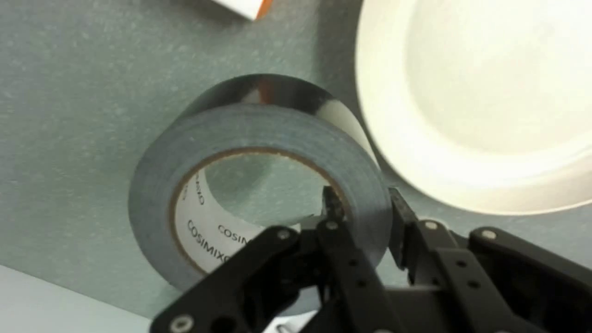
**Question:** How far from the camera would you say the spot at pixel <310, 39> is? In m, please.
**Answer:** 0.248 m

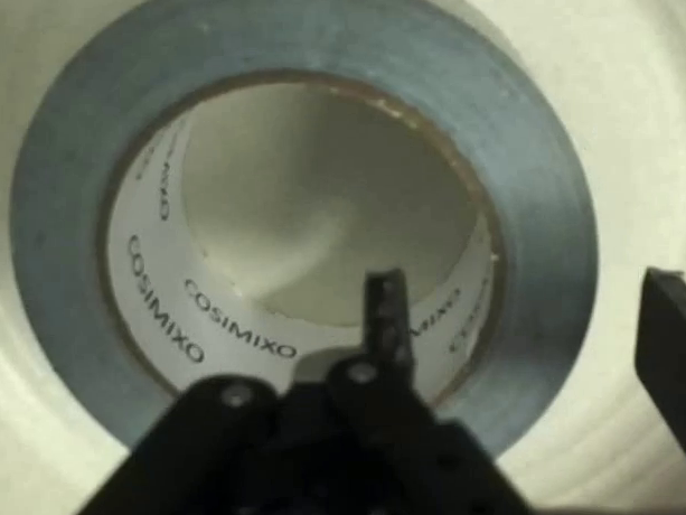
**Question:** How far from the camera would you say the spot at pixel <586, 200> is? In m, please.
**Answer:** 0.157 m

